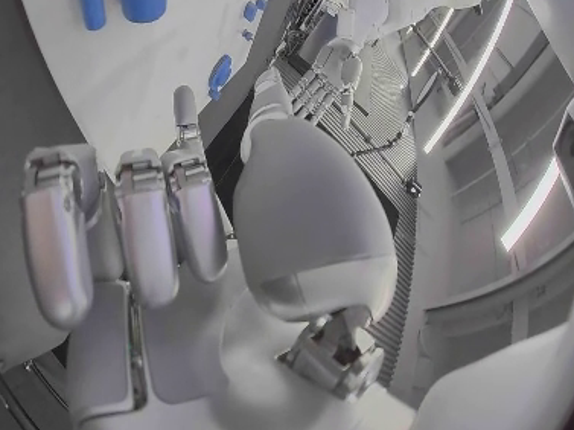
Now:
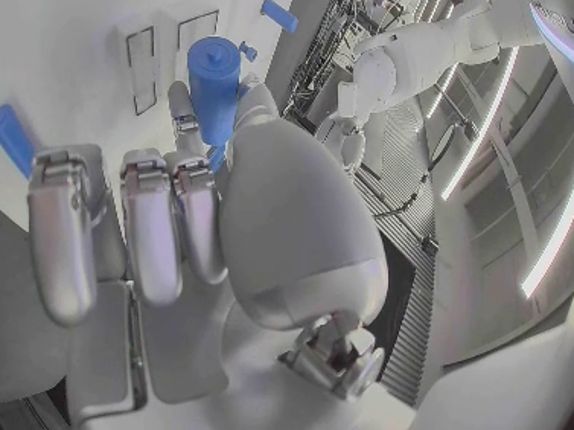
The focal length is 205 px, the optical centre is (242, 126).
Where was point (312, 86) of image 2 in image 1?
[304, 27]
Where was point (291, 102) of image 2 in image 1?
[284, 42]
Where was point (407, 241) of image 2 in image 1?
[390, 182]
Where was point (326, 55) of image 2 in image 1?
out of view
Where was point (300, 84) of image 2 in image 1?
[292, 24]
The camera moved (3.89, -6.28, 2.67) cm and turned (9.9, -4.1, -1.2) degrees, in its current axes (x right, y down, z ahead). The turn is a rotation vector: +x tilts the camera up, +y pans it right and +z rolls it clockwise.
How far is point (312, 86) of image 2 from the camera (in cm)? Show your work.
In image 1: (304, 27)
Lens distortion: too large to triangulate
Estimated depth ≈ 95.0 cm
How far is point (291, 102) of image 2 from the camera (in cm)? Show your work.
In image 1: (284, 42)
Lens distortion: too large to triangulate
Estimated depth ≈ 92.8 cm
